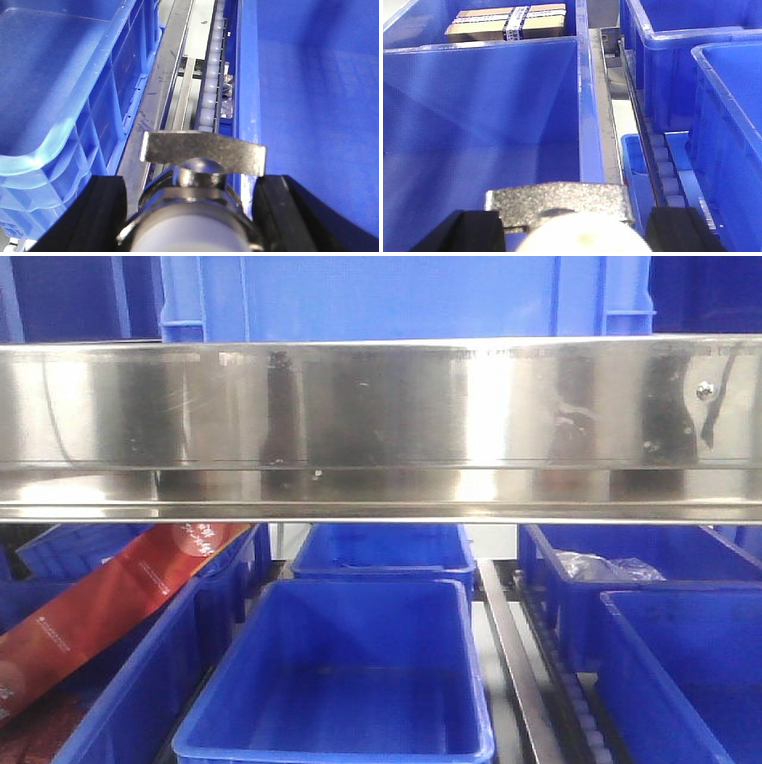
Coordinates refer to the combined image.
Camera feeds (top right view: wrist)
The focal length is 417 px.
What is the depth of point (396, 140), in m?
0.63
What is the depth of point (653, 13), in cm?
98.6
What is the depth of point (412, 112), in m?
0.61
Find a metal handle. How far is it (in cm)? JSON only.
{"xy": [556, 203], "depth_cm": 11.3}
